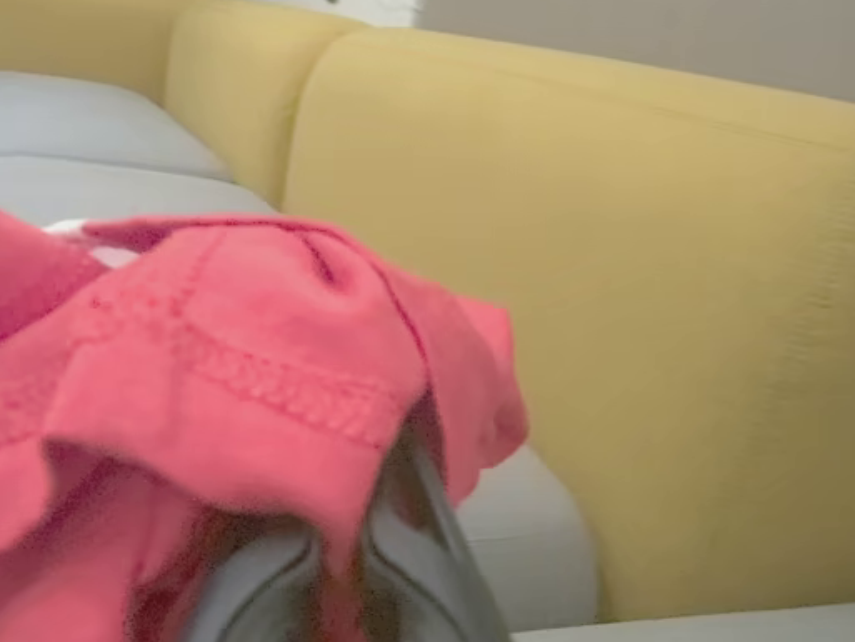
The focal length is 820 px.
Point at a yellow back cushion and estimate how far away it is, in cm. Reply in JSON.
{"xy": [767, 260], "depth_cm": 58.7}
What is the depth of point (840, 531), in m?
0.654
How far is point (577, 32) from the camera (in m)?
1.261
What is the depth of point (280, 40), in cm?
160.5
